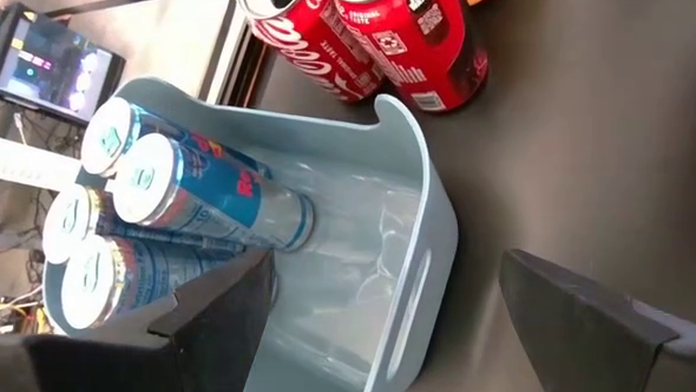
1. Which of the spot at pixel 125,67 and the spot at pixel 92,215 is at the front, depth-wise?
The spot at pixel 92,215
2. What depth does the camera see the spot at pixel 615,358 at?
About 6.5 cm
3. How far is the spot at pixel 547,304 from where the picture was taken?
About 8.3 cm
4. Depth estimate for the spot at pixel 623,222, please.
About 21.4 cm
5. What's the camera depth reading for the spot at pixel 264,138?
About 32.3 cm
